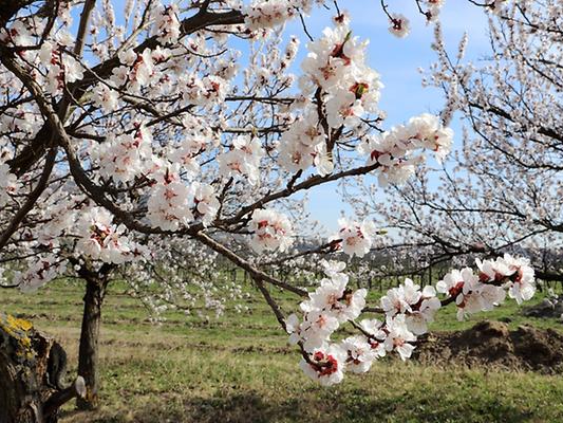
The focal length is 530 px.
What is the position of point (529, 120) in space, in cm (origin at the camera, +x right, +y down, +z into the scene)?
(398, -147, 851)

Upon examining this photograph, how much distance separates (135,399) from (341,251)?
10109 millimetres

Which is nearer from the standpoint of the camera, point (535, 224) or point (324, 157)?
point (324, 157)

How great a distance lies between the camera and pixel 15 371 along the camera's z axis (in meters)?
5.41

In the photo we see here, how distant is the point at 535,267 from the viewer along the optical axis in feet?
26.9

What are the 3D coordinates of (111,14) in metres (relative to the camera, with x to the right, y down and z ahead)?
(-2.99, -3.47, 9.35)

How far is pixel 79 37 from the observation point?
3.71 m

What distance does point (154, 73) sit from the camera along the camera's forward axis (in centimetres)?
416

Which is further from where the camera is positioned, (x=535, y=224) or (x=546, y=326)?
(x=546, y=326)

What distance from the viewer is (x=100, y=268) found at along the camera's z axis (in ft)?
37.1

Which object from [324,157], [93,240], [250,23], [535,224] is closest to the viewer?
[324,157]

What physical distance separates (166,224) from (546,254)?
26.8ft

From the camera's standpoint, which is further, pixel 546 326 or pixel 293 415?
pixel 546 326

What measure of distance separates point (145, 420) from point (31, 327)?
4.75m

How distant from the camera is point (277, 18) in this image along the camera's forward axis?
10.7 feet

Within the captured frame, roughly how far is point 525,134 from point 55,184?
7.00 m

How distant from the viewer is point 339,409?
997cm

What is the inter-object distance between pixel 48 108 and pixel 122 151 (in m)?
0.48

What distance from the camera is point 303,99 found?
8.35 ft

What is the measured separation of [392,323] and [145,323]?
27.0 meters

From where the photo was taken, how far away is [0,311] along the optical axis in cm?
582

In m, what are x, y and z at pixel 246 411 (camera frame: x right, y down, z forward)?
(-0.67, 3.82, 10.14)

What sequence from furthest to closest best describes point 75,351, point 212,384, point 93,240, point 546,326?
point 546,326
point 75,351
point 212,384
point 93,240
